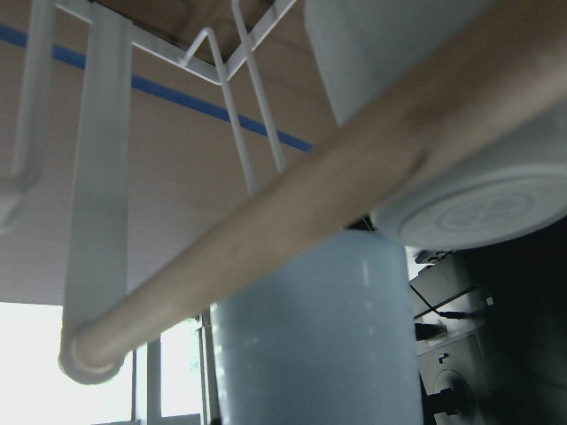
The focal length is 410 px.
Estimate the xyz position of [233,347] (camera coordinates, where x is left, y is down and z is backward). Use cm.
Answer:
(1.5, 4.1, -12.2)

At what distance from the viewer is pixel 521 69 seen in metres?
0.050

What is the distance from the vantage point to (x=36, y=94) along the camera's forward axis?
99 mm

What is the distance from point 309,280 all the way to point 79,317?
7.2 cm

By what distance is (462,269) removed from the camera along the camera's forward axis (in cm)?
48.7

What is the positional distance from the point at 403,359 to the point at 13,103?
10.19 inches

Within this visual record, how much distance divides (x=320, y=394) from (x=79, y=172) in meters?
0.114

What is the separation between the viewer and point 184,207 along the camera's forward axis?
1.230 ft

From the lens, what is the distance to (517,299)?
41.7 cm

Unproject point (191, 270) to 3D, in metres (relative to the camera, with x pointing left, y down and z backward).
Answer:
(0.018, 0.012, -0.081)

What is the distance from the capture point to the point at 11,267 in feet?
1.389

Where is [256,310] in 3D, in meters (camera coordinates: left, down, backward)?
(0.008, 0.028, -0.116)

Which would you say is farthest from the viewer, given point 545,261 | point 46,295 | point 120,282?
point 46,295

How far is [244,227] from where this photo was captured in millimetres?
70

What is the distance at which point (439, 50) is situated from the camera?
0.053m

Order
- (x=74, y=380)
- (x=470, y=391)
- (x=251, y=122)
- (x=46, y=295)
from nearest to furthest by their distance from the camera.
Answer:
(x=74, y=380) < (x=251, y=122) < (x=470, y=391) < (x=46, y=295)

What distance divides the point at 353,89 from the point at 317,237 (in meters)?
0.060

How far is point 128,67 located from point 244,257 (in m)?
0.159

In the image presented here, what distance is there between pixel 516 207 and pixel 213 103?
210 mm

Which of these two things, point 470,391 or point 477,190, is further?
point 470,391

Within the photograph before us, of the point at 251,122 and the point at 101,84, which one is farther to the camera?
the point at 251,122

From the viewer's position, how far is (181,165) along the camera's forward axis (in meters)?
0.321

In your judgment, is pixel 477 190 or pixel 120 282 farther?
pixel 120 282
